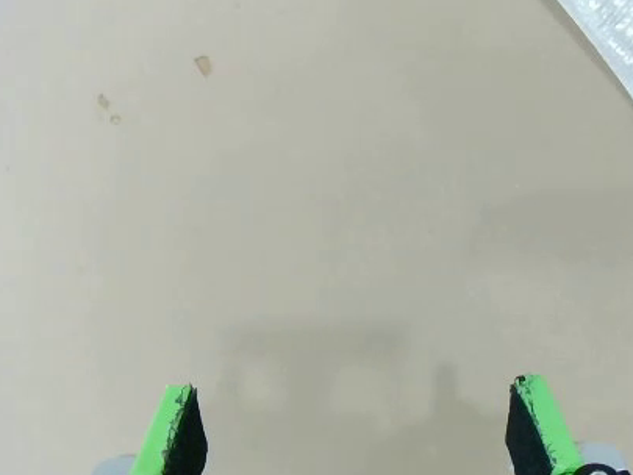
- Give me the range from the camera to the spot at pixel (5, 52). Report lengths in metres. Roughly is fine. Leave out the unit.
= 0.31
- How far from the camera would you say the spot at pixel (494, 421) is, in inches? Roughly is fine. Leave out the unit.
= 9
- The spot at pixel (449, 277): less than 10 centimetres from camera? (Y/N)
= N
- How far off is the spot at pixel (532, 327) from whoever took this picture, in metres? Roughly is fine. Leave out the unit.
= 0.24
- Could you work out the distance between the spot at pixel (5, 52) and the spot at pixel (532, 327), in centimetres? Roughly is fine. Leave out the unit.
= 34
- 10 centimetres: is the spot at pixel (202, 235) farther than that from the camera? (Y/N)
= Y
